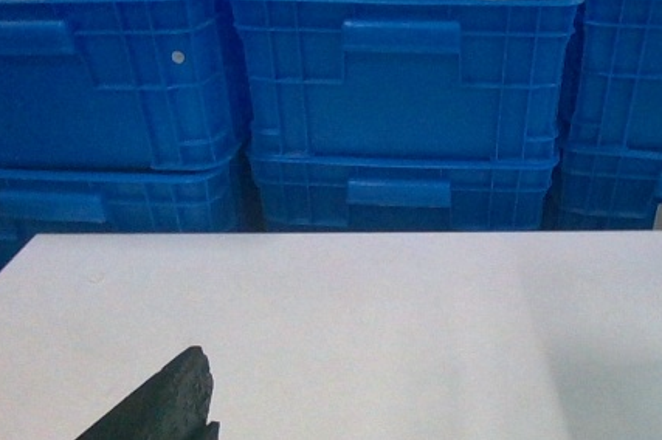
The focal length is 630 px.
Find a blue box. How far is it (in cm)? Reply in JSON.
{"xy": [428, 75], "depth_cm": 57.4}
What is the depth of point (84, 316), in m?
0.494
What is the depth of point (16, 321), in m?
0.489
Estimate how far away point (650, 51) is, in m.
0.597
